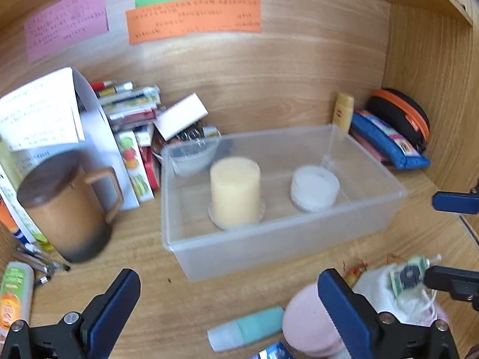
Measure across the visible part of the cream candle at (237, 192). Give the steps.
Real size ≈ 5.3 cm
Endpoints: (211, 193), (260, 192)
Apparent size = √((260 - 211)² + (193 - 192)²) = 49 px
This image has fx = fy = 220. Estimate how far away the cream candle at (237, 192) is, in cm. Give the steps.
Distance from the camera = focal length · real size / apparent size = 220 · 5.3 / 49 = 23.8 cm
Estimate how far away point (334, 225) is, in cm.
20.0
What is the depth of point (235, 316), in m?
0.19
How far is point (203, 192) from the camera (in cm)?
31.6
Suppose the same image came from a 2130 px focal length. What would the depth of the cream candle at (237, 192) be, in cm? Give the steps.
Distance from the camera = focal length · real size / apparent size = 2130 · 5.3 / 49 = 230.4 cm
